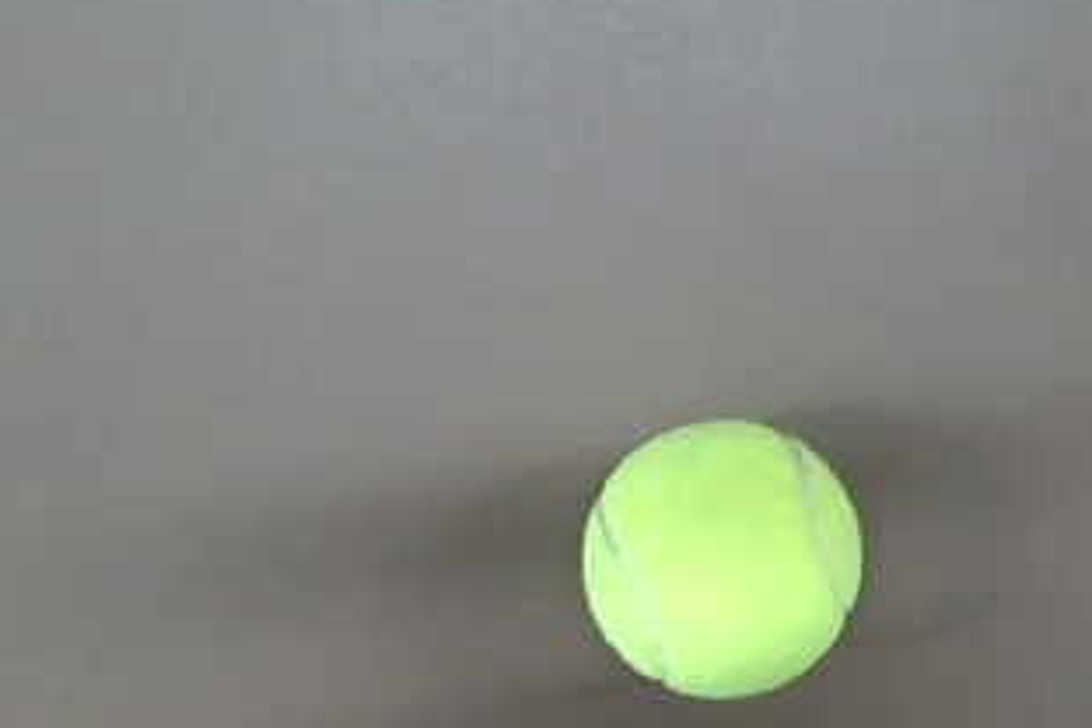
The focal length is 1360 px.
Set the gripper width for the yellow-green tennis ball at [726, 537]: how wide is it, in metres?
Approx. 0.062 m
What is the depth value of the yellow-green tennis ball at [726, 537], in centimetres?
Approx. 29.4 cm
